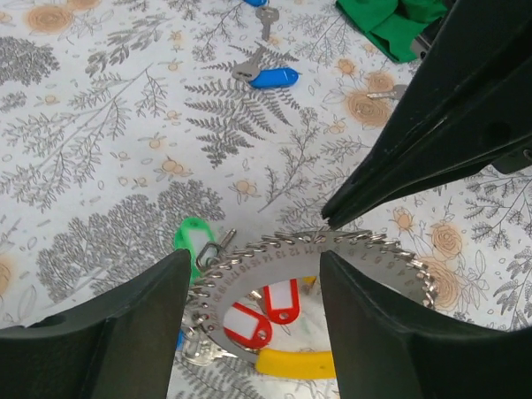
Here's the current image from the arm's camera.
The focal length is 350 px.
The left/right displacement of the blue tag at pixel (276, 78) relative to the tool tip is 0.7 inches to the right.
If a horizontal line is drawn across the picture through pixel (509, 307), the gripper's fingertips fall above it.
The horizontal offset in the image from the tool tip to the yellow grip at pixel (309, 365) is 1.3 inches to the right.
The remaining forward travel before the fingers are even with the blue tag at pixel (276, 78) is 8.7 inches.
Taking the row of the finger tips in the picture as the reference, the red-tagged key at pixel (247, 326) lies below it.
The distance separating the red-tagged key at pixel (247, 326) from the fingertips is 3.4 inches.
